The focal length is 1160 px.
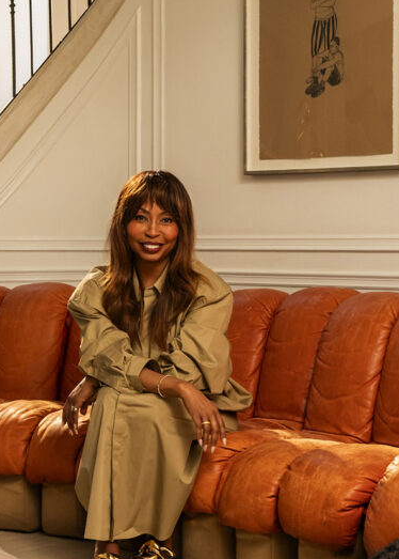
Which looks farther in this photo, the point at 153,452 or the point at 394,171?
the point at 394,171

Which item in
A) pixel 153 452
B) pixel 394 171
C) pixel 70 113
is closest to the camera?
pixel 153 452

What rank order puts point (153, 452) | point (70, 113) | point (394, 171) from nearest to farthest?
point (153, 452)
point (394, 171)
point (70, 113)

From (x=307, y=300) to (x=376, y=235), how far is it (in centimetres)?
50

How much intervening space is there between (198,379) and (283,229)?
4.54ft

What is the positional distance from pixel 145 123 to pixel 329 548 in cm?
257

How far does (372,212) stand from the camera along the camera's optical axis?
4.71 m

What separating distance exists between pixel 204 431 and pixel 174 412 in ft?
0.65

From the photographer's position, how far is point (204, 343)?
148 inches

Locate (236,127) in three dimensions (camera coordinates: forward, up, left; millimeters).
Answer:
(5129, 666, -161)

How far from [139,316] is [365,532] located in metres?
1.08

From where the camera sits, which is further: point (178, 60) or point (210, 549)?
point (178, 60)

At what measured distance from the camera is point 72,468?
410 cm

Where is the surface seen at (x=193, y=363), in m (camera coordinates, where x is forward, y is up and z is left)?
(3.74, -0.27, 0.02)

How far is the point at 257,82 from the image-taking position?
501 cm

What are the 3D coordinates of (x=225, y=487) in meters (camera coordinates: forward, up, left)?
(3.63, -0.64, -0.08)

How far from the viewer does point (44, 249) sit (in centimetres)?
555

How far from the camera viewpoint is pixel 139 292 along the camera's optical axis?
393 cm

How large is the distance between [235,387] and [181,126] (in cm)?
171

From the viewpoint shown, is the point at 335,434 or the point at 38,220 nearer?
the point at 335,434

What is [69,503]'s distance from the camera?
423 centimetres

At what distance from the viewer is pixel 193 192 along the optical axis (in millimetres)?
5301

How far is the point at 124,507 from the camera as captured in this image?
11.9ft
